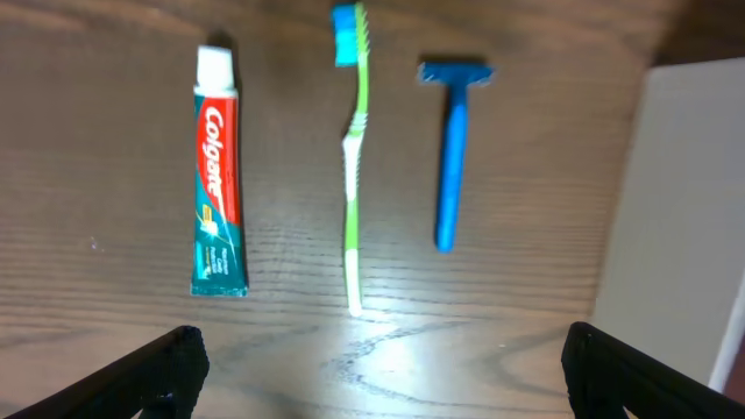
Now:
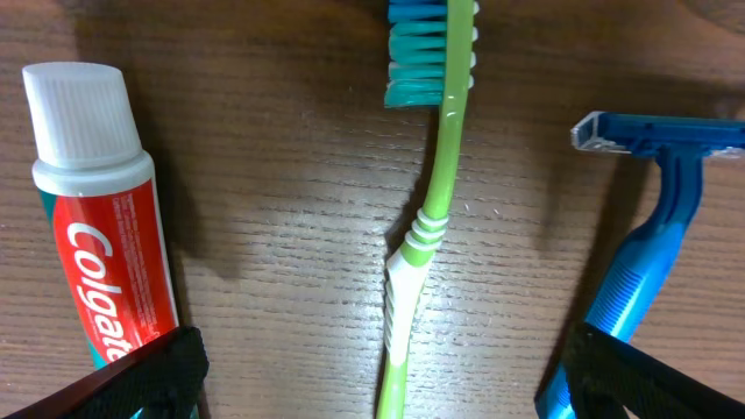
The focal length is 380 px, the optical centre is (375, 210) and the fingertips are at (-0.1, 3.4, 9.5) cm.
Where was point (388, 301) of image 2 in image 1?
[342, 158]
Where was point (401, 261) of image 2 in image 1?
[348, 136]
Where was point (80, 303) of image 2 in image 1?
[202, 152]
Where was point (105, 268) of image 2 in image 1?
[218, 133]
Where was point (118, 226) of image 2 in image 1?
[226, 113]
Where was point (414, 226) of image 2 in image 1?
[353, 120]
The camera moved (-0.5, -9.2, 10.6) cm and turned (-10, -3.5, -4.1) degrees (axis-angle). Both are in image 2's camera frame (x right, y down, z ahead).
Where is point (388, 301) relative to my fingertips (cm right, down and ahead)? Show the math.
Match in image 1: (342, 158)
Lens distortion: small
With the camera's turn undone = (342, 158) rotated by (10, 3.5, 4.1) degrees = (371, 87)
Disparity in y = 87 - 301 = -214 px
Pixels from centre = 87 - 210 = -123 px
Depth = (focal length * move down - pixels from centre * move ahead) / disparity = (380 * (-9.2) - (-123) * 10.6) / (-214) = (-3496 - (-1303.8)) / (-214) = -2192.2 / (-214) = 10.2 cm
Right of the camera = (x - centre x) * depth / focal length = (388 - 375) * 10.2 / 380 = 0.3 cm
Down from the camera = (y - centre y) * depth / focal length = (301 - 210) * 10.2 / 380 = 2.4 cm
From the fingertips = (right, down, depth) - fingertips = (0.3, 2.4, 10.2) - (-0.1, 3.4, 9.5) = (0.4, -1.0, 0.7) cm
Between the fingers? maybe
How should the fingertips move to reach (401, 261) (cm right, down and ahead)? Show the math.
Match in image 1: (348, 136)
Lens distortion: small
With the camera's turn undone = (348, 136) rotated by (10, 3.5, 4.1) degrees = (379, 63)
Disparity in y = 63 - 261 = -198 px
Pixels from centre = 63 - 210 = -147 px
Depth = (focal length * move down - pixels from centre * move ahead) / disparity = (380 * (-9.2) - (-147) * 10.6) / (-198) = (-3496 - (-1558.2)) / (-198) = -1937.8 / (-198) = 9.8 cm
Right of the camera = (x - centre x) * depth / focal length = (401 - 375) * 9.8 / 380 = 0.7 cm
Down from the camera = (y - centre y) * depth / focal length = (261 - 210) * 9.8 / 380 = 1.3 cm
From the fingertips = (right, down, depth) - fingertips = (0.7, 1.3, 9.8) - (-0.1, 3.4, 9.5) = (0.8, -2.1, 0.3) cm
Between the fingers? maybe
